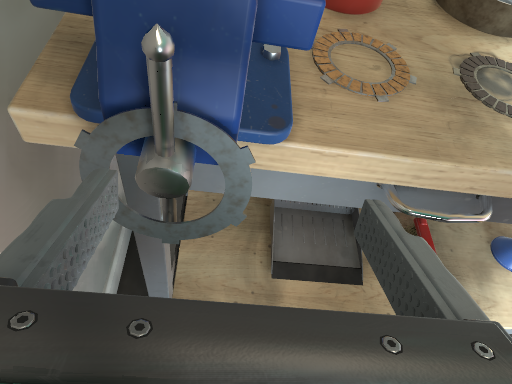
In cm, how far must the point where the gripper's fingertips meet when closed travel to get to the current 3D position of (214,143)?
4.7

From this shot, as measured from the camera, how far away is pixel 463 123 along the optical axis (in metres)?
0.342

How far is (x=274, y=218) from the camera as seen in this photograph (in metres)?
0.948

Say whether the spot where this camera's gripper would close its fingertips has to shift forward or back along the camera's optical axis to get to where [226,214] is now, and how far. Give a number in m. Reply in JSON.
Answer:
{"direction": "forward", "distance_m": 0.066}

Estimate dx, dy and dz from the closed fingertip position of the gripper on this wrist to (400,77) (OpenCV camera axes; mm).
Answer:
(153, -122, 200)

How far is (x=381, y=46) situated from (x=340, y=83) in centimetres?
9.6

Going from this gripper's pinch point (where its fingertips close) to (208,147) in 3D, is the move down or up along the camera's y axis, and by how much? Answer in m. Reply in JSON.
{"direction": "up", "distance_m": 0.030}

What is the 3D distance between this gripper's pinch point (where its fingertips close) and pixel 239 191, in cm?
5.4

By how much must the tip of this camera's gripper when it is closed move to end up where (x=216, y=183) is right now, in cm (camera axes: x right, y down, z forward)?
(-4.1, -1.5, 26.2)

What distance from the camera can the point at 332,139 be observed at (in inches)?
11.79

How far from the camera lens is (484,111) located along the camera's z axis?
35.9cm

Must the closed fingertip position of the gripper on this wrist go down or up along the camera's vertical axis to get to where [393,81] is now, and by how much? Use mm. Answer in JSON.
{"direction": "up", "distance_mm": 115}

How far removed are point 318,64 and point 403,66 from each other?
96 mm

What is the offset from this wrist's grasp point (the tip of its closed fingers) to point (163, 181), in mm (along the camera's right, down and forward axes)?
(-43, -11, 23)

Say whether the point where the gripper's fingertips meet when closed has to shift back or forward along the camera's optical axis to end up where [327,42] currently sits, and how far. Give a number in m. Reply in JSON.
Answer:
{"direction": "forward", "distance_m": 0.213}

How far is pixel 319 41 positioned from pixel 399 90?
9.8 cm

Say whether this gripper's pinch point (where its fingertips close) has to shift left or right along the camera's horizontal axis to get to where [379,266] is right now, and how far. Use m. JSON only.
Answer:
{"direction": "right", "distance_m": 0.056}

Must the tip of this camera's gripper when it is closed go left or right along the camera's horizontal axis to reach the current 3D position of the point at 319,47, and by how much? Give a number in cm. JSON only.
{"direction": "right", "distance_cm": 7.1}

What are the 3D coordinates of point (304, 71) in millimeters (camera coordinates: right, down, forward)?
(47, -117, 347)

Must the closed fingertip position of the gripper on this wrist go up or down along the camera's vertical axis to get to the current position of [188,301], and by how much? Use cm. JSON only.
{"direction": "down", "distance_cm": 1.8}
